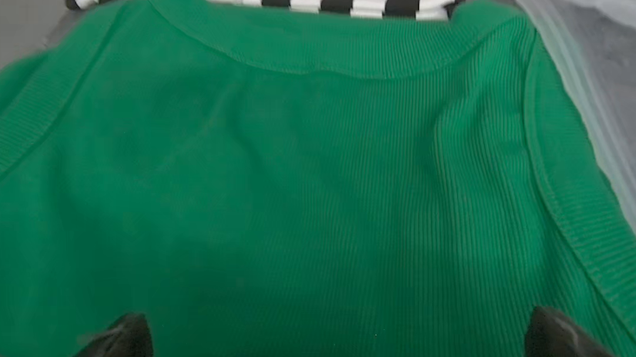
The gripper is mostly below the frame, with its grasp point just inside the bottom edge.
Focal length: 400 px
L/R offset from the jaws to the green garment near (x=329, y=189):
Left 3 millimetres.
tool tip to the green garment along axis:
70 millimetres.
